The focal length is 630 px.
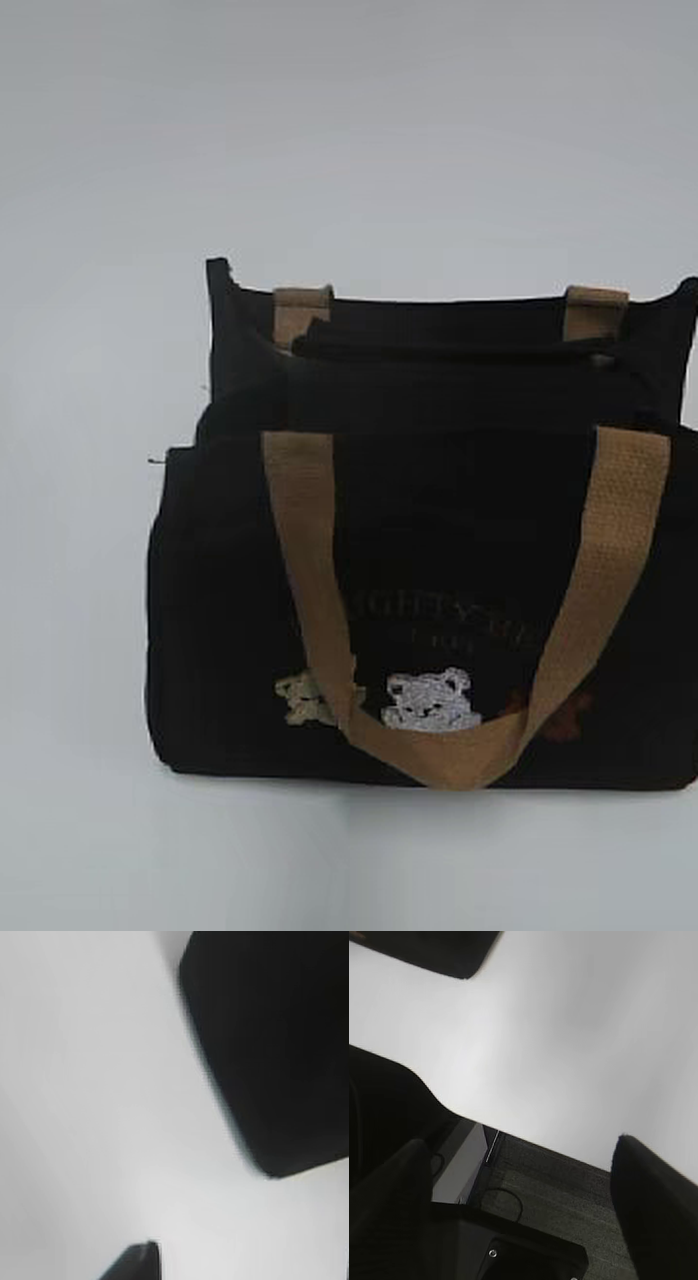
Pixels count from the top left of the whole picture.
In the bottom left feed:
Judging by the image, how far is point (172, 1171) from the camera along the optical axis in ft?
1.112

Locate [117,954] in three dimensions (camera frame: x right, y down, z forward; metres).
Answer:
(-0.030, -0.081, 0.346)

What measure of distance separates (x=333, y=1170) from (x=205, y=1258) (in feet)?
0.295

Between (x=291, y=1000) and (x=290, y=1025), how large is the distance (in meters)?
0.012

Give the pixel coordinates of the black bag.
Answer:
(307, 1024)

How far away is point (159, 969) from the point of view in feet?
1.147

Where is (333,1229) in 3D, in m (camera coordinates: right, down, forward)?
(0.090, 0.071, 0.351)

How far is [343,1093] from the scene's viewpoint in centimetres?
27.9

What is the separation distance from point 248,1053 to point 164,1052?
4.7 centimetres

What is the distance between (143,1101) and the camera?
33.9 cm

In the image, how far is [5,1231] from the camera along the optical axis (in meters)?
0.307

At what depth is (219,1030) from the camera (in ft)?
1.130

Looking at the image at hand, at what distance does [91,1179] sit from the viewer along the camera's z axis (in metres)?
0.327

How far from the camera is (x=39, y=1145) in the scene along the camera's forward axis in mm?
322

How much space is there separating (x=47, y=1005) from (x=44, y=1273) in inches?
5.29
